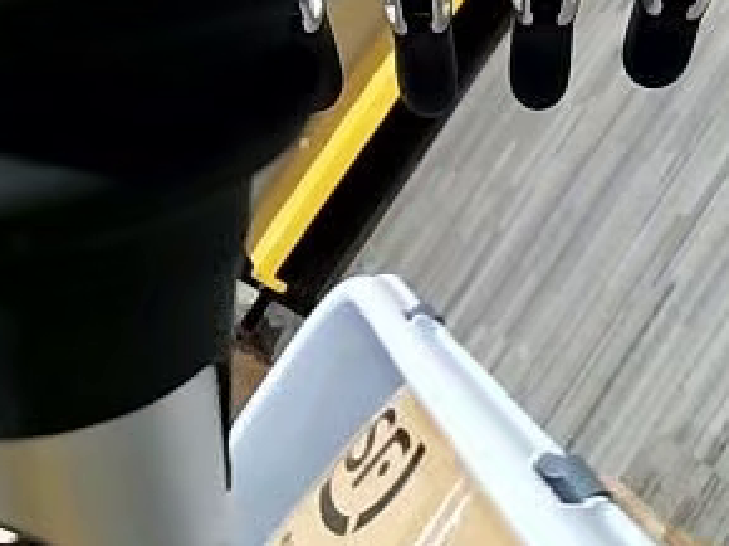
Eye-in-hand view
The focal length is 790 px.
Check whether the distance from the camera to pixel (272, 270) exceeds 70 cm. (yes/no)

yes

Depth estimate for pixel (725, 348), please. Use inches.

Pixel (725, 348) sits about 27.1 in away.

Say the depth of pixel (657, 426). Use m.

Estimated at 0.713 m.

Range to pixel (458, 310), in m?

It's about 1.083 m away.

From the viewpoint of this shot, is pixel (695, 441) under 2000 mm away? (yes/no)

yes

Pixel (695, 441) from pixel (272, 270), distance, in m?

It comes to 0.943 m.

